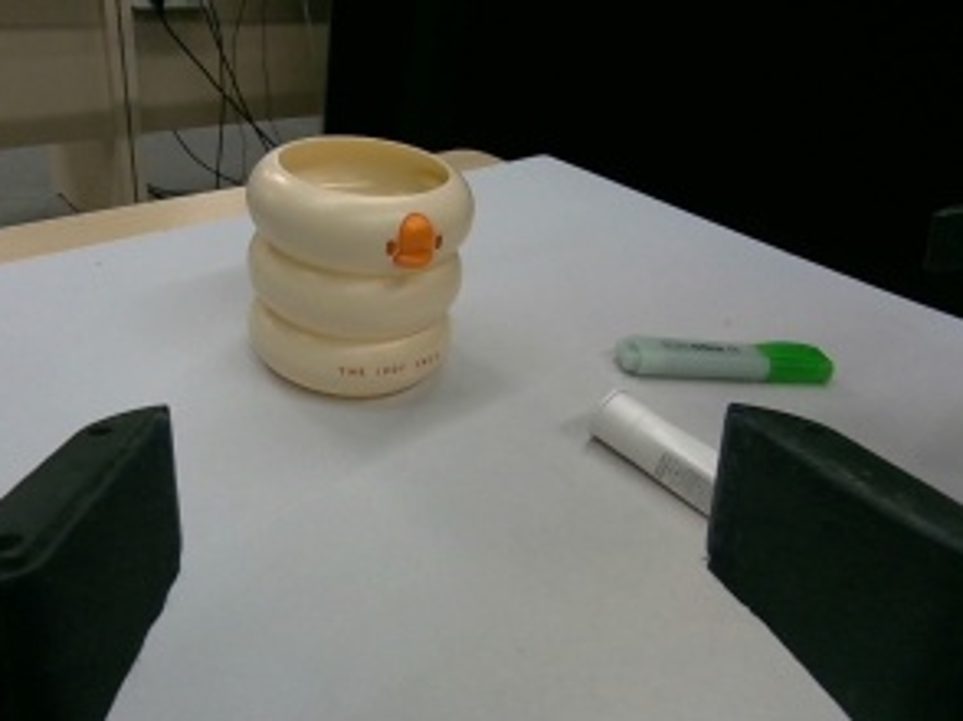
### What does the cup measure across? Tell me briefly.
For the cup, the width is 9.3 centimetres.

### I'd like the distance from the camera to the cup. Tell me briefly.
The depth of the cup is 28.7 centimetres.

